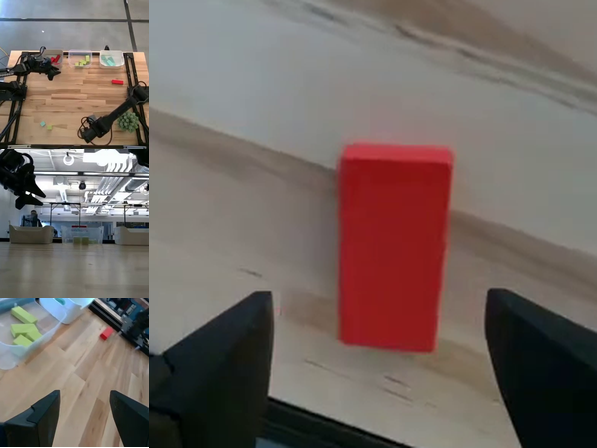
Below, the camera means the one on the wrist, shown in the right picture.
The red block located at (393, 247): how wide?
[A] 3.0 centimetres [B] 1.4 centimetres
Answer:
[A]
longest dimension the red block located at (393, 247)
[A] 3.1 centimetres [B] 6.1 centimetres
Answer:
[B]
